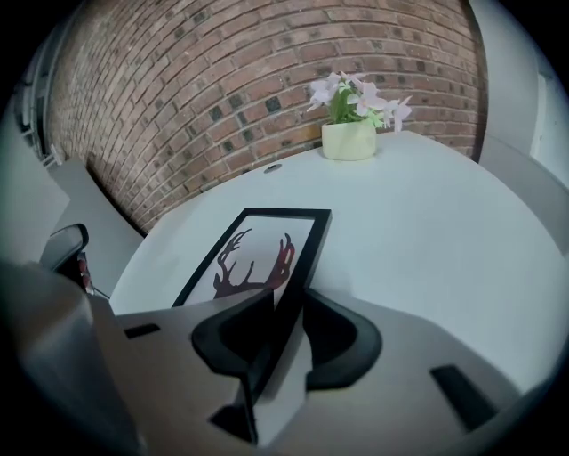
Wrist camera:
Q: How far apart, point to point, are pixel 332,128 and pixel 234,215?
[A] 53.2 cm
[B] 37.8 cm
[C] 26.9 cm
A: C
Q: Compared with pixel 177,148, is pixel 304,192 farther from the camera?
[A] Yes
[B] No
A: B
Q: What is the depth value of pixel 332,128?
[A] 52.3 cm
[B] 23.4 cm
[C] 35.0 cm
[D] 15.7 cm
A: B
Q: Could you estimate how far pixel 183,223 is from the camera?
[A] 145.4 cm
[B] 56.8 cm
[C] 35.5 cm
[D] 90.9 cm
A: C
Q: Range to pixel 265,245?
[A] 3.7 cm
[B] 15.1 cm
[C] 7.4 cm
[D] 30.8 cm
A: B
Q: Where along the depth axis is pixel 234,215, counting from the camera?
[A] 16.0 cm
[B] 26.3 cm
[C] 71.5 cm
[D] 43.4 cm
A: B
Q: Less than 73 cm from the camera: is that where pixel 180,128 is?
[A] Yes
[B] No
A: A
Q: Estimate the real-world distance between pixel 177,148 and pixel 180,128.
[A] 16.8 cm
[B] 8.1 cm
[C] 3.9 cm
[D] 35.0 cm
A: B
